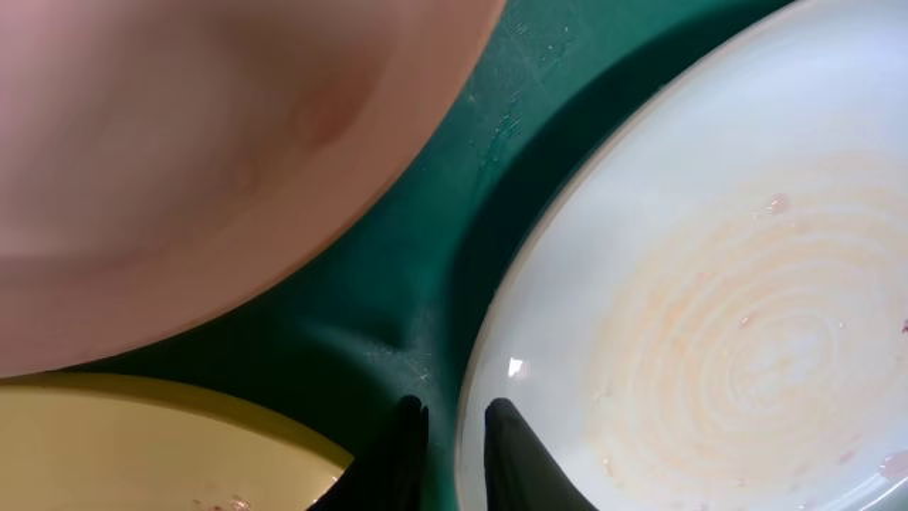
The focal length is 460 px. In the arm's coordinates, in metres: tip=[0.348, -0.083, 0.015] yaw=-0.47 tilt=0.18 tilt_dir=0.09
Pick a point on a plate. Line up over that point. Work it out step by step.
Plate: at (691, 348)
Where the gripper would land: (440, 365)
Offset right in the image ≈ 0.068 m
Offset up in the image ≈ 0.000 m
Image right, in the arm's axes = (cos(yaw), sin(yaw)) = (cos(-0.47), sin(-0.47)) = (0.892, -0.453)
Image up, in the arm's axes = (-sin(yaw), cos(yaw)) = (0.453, 0.892)
Move = offset right × image right + offset up × image up = 0.068 × (0.892, -0.453) + 0.000 × (0.453, 0.892) = (0.061, -0.031) m
New position = tip + move = (0.348, -0.083) + (0.061, -0.031) = (0.409, -0.114) m
Length of the move = √(0.061² + (-0.031)²) = 0.068 m
Lined up before the move (within 0.02 m)? 0.068 ≥ 0.02, so no
